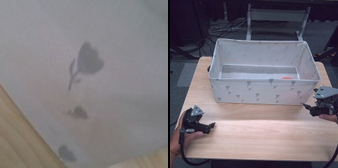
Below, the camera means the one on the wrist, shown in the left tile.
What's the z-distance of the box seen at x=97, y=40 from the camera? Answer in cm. Close to 14.8 cm.
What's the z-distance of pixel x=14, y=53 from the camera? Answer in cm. Roughly 20.4 cm from the viewpoint.
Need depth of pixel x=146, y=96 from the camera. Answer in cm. Somewhere near 14.7 cm.
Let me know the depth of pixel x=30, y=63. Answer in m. 0.197 m, roughly.
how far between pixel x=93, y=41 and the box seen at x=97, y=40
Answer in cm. approx 0.3 cm
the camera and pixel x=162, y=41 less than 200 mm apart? yep
